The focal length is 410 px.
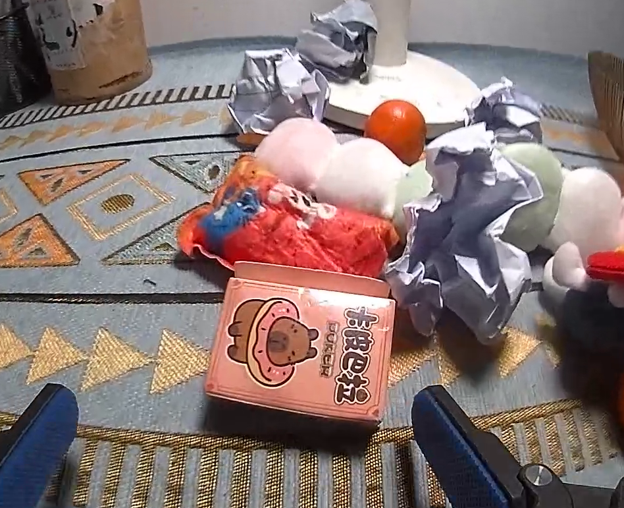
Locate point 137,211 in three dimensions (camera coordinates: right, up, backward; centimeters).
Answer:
(-9.1, 2.3, -19.7)

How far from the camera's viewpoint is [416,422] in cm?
11.2

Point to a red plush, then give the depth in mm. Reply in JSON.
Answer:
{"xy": [292, 227], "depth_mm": 157}

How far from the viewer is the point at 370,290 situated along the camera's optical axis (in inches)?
5.31

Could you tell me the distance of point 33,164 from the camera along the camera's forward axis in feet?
0.753

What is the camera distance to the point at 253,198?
0.546 ft

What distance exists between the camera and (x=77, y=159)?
23.3 cm

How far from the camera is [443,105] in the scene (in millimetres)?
267

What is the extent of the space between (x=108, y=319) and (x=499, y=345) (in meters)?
0.163

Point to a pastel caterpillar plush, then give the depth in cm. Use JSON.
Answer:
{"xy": [528, 199], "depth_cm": 13.2}

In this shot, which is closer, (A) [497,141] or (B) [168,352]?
(B) [168,352]

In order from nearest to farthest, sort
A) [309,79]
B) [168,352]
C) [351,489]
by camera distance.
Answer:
[351,489]
[168,352]
[309,79]

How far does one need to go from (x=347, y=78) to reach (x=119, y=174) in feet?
0.585

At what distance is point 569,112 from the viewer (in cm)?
34.0

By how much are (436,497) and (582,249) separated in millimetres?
133

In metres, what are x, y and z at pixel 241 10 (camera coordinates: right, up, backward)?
(-0.058, 0.238, -0.340)

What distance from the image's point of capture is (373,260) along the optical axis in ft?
0.524

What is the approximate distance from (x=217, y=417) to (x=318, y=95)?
18.2 centimetres

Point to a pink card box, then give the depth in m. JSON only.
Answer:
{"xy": [302, 356], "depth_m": 0.121}

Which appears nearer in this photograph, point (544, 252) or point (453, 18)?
point (544, 252)
